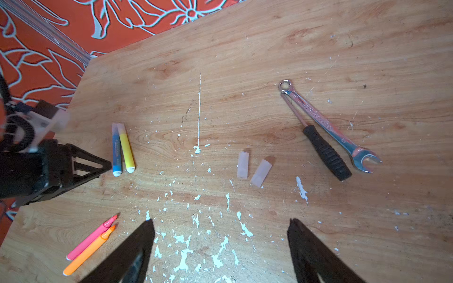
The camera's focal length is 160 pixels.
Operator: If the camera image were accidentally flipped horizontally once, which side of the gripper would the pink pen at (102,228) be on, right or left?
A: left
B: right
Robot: B
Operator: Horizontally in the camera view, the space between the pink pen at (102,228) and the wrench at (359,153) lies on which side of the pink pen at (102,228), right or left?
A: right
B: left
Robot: A
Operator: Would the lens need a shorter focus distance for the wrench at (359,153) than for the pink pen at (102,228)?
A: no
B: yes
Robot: B
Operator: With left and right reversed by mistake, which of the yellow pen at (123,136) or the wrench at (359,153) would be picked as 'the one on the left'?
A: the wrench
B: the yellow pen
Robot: A
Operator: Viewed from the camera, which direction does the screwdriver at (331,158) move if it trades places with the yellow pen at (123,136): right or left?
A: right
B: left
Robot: B
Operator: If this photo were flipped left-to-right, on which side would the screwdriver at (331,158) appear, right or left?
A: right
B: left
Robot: B
